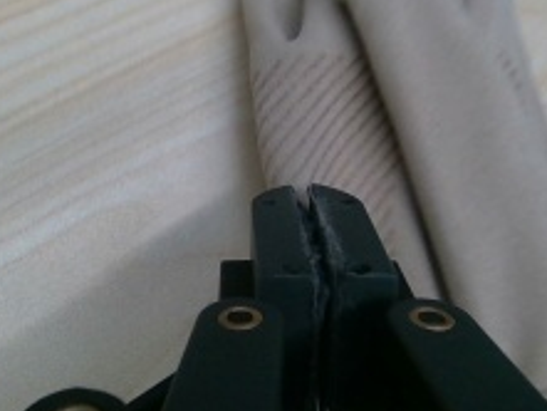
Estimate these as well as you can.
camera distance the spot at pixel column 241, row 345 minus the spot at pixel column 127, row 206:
-5.4 cm
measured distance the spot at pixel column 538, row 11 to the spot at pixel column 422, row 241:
10.8 cm
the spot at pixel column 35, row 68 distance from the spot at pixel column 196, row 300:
6.9 cm
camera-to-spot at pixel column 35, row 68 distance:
12.8 cm
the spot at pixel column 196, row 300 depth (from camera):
11.7 cm
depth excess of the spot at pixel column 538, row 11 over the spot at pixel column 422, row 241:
6.0 cm
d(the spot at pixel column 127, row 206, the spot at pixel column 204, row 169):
2.0 cm
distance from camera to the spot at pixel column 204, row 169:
12.9 cm
